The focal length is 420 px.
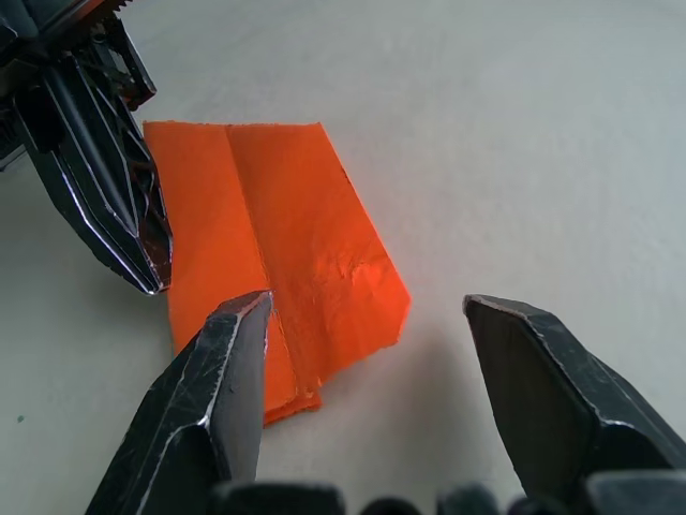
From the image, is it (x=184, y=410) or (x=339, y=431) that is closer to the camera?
(x=184, y=410)

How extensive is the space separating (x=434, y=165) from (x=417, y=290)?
0.051m

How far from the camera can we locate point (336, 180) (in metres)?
0.148

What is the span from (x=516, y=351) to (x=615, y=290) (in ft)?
0.182

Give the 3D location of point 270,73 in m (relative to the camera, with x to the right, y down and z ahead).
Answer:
(-0.037, -0.092, 0.212)

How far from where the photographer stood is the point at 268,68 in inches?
8.46

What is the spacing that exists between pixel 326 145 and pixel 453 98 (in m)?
0.056

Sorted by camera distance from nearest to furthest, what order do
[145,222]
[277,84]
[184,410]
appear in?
[184,410] → [145,222] → [277,84]

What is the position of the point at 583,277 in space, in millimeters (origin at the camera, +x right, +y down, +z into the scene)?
(68, 6, 117)

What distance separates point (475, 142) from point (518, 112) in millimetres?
20

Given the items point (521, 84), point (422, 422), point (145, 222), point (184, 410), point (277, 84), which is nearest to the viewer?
point (184, 410)

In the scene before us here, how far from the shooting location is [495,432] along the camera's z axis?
10.0 centimetres

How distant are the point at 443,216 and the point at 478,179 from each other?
1.9 centimetres

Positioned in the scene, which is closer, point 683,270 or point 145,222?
point 683,270

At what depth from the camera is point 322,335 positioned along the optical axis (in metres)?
0.121

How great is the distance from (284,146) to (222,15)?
0.160 m

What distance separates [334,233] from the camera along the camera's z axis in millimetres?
139

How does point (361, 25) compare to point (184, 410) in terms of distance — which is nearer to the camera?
point (184, 410)

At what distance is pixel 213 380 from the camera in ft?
0.213

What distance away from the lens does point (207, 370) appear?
0.066 meters

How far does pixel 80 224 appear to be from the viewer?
124 mm

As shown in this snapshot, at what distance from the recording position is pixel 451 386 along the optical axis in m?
0.108

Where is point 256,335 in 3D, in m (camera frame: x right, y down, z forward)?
(-0.019, 0.017, 0.090)
